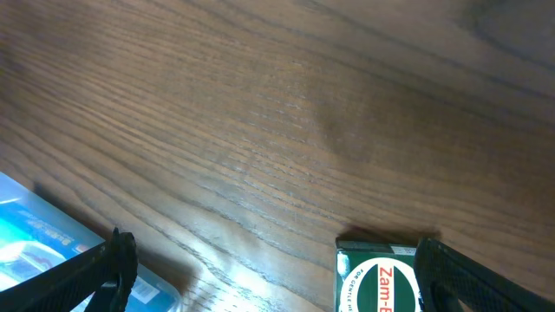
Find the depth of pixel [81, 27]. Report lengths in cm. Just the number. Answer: 25.6
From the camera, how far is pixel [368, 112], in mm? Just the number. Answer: 212
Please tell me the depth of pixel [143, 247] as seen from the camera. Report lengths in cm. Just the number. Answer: 23.6
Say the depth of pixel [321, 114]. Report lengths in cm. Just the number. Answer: 21.7
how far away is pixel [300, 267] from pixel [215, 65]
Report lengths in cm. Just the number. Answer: 17.5
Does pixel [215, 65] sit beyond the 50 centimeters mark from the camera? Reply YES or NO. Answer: NO.
